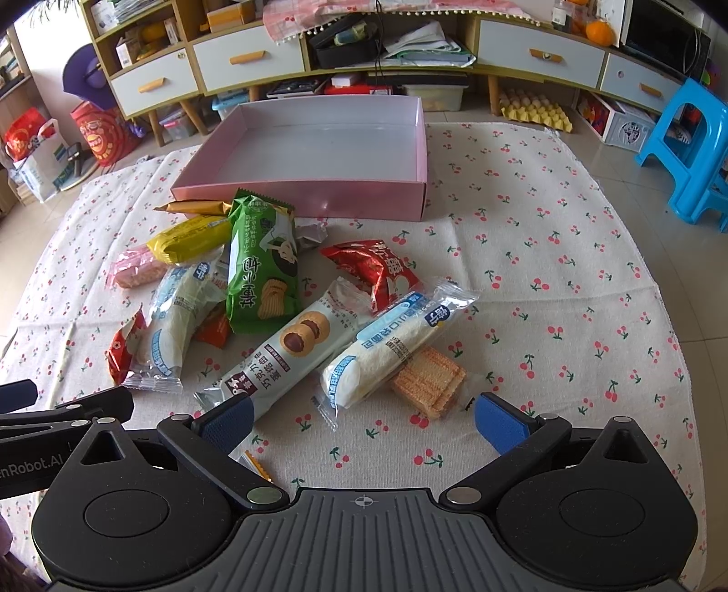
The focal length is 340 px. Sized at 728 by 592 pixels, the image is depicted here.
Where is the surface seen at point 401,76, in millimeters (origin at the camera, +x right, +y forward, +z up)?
(115, 878, 751)

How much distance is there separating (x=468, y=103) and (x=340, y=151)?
3.197 ft

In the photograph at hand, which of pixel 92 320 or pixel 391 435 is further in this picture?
pixel 92 320

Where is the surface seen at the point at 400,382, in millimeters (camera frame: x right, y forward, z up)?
(21, 201, -41)

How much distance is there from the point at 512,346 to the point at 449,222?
0.13m

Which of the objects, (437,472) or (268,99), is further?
(268,99)

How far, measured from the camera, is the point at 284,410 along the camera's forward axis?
214 millimetres

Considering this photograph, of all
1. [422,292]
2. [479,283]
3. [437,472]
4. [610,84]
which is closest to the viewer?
[437,472]

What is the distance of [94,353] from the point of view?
9.58 inches

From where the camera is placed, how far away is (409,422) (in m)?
0.20

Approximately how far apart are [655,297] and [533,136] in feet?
0.87

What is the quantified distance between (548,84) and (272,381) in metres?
1.51

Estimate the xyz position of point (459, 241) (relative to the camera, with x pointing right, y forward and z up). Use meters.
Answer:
(0.081, 0.282, 0.063)

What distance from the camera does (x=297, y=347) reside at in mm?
209

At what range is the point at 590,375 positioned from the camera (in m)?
0.21

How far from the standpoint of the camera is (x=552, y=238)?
0.28 meters

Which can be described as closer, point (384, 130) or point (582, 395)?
point (582, 395)

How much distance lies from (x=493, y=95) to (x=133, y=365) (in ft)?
4.04

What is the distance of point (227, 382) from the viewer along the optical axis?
0.20m

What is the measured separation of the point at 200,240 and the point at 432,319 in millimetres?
189

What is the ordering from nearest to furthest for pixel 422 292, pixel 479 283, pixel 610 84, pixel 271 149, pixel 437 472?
pixel 437 472, pixel 422 292, pixel 479 283, pixel 271 149, pixel 610 84

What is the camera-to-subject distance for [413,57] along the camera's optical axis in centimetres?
80.8

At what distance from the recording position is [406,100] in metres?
0.36
